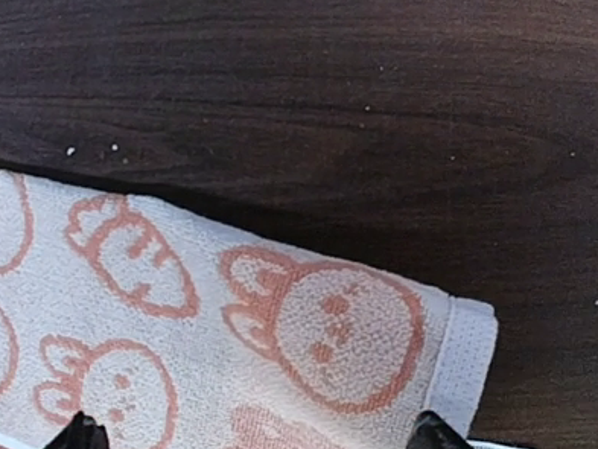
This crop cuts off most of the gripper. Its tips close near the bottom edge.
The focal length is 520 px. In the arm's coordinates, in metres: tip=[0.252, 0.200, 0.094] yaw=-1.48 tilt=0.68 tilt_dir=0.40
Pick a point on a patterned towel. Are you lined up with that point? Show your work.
Patterned towel: at (257, 375)
Where the gripper would land if lowered vertically: (301, 385)
Gap right in the picture ≈ -0.015 m
Gap up in the picture ≈ 0.002 m
Picture right, in the arm's axes = (cos(yaw), sin(yaw)) = (cos(-1.48), sin(-1.48)) = (0.091, -0.996)
Picture up, in the arm's axes = (-sin(yaw), cos(yaw)) = (0.996, 0.091)
Move = gap right * picture right + gap up * picture up = -0.015 * (0.091, -0.996) + 0.002 * (0.996, 0.091) = (0.001, 0.015) m
New position = tip + move = (0.252, 0.200) + (0.001, 0.015) = (0.253, 0.215) m
Length of the move = sqrt(0.001^2 + 0.015^2) = 0.015 m
Lined up (within 0.02 m)? 0.015 < 0.02, so yes
